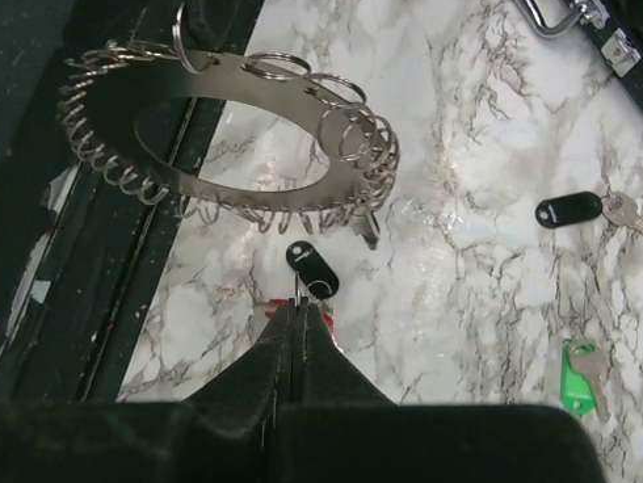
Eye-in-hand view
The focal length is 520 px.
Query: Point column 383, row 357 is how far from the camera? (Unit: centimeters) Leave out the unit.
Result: 35.3
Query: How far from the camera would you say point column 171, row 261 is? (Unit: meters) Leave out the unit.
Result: 0.376
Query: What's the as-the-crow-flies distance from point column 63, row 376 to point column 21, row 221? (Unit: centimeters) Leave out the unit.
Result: 12.2
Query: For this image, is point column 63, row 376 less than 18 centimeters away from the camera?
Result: No
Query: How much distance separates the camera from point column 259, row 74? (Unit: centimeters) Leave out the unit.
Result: 17.3
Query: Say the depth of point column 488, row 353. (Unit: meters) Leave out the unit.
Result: 0.351
